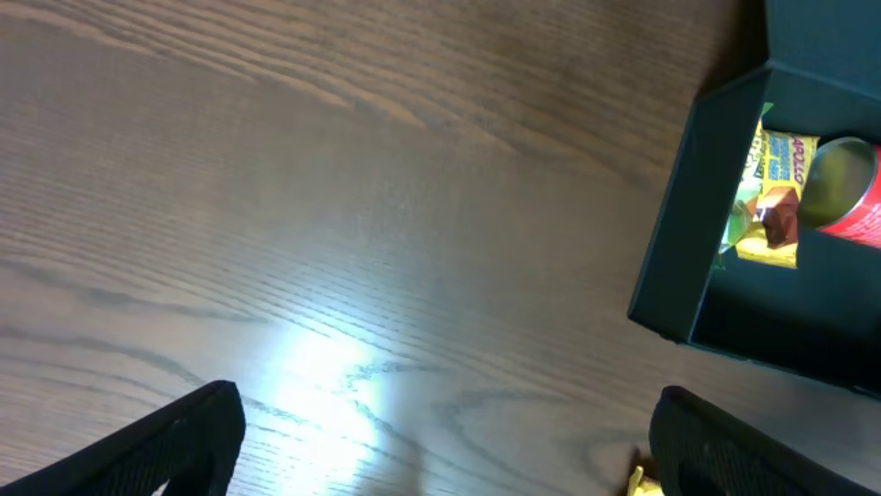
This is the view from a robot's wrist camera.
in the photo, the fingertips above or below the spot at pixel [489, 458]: above
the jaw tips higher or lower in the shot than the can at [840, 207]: lower
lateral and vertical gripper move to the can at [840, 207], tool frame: right: 27.1 centimetres, down: 3.6 centimetres
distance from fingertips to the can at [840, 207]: 34.7 centimetres
